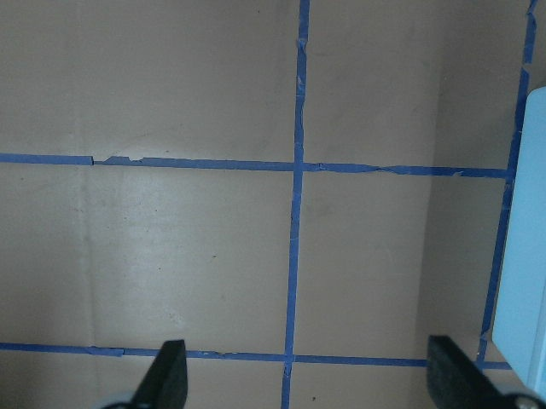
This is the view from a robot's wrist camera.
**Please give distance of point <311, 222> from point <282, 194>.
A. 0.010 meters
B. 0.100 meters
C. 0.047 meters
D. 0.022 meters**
C

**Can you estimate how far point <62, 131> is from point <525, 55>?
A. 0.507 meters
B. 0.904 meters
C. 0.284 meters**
A

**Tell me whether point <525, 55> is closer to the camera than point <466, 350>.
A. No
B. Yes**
B

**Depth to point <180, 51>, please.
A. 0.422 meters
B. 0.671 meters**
A

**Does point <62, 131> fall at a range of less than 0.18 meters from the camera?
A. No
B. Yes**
A

